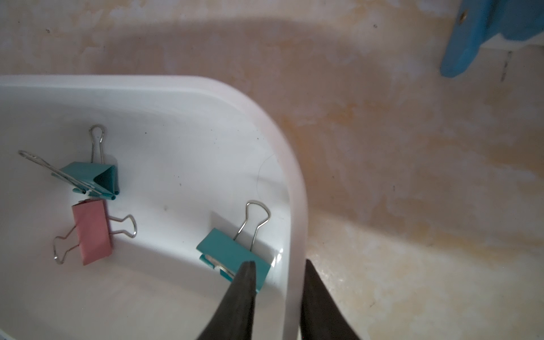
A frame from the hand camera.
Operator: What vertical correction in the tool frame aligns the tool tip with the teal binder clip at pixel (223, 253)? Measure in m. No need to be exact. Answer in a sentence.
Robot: It's 0.03 meters down in the gripper's frame.
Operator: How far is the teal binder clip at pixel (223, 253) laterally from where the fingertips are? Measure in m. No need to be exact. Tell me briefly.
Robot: Close to 0.04 meters to the left.
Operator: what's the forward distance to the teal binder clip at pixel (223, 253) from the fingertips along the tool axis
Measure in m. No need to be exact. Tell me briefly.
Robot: Roughly 0.04 meters.
